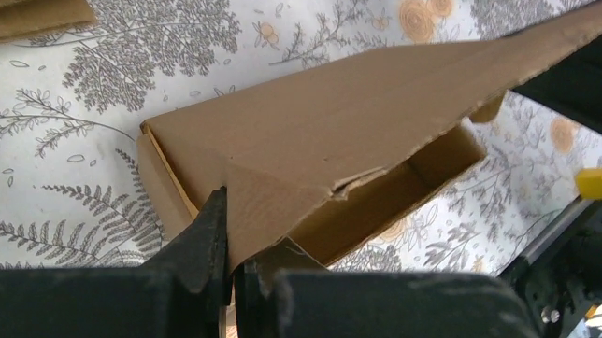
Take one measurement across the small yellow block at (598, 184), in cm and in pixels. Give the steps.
True size: about 3.2 cm
Endpoints: (598, 168), (598, 199)
Apparent size = 199 - 168 = 31 px
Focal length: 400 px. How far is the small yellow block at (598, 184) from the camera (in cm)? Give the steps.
Depth = focal length * true size / apparent size = 400 * 3.2 / 31 = 41.3 cm
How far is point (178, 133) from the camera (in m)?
0.190
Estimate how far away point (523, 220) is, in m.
0.377
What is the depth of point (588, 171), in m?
0.421
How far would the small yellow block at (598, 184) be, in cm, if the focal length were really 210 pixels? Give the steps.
Depth = focal length * true size / apparent size = 210 * 3.2 / 31 = 21.7 cm
